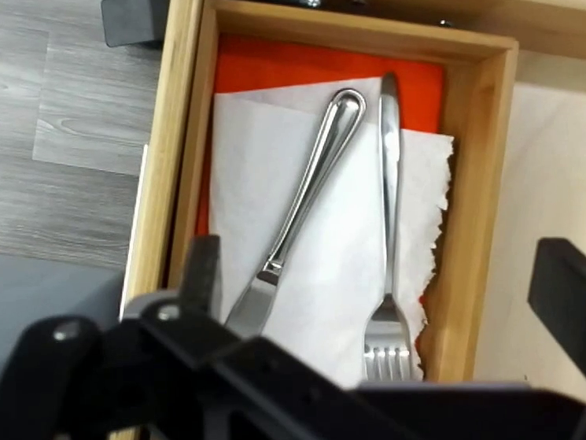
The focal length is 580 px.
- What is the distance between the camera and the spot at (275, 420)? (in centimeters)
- around 8.2 cm
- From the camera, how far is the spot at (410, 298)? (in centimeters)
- around 33.1 cm
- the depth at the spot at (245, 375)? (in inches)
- around 3.5 in
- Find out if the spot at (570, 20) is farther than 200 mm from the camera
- yes
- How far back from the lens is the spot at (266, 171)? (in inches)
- around 12.3 in
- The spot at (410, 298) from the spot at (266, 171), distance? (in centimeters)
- around 10.9 cm
